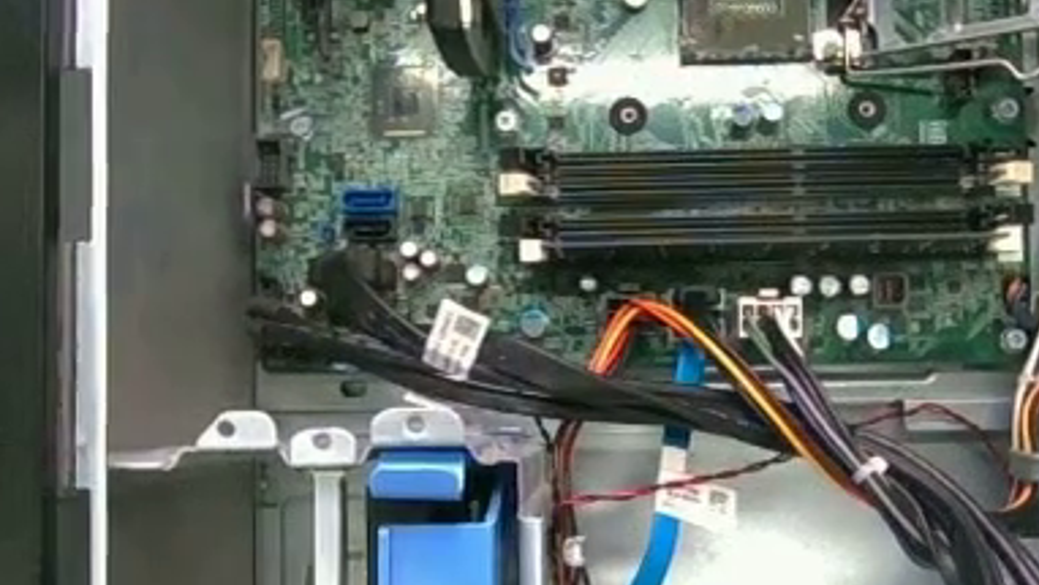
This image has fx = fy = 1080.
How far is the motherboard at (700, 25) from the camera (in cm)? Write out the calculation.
Real size ≈ 22.1 cm
Edges: (262, 25), (969, 25)
Size in pixels = 969 − 262 = 707 px
Depth = focal length × real size / size in pixels = 1080 × 22.1 / 707 = 33.8 cm
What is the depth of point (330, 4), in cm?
34.7
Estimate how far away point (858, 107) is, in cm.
33.8
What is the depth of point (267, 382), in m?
0.349
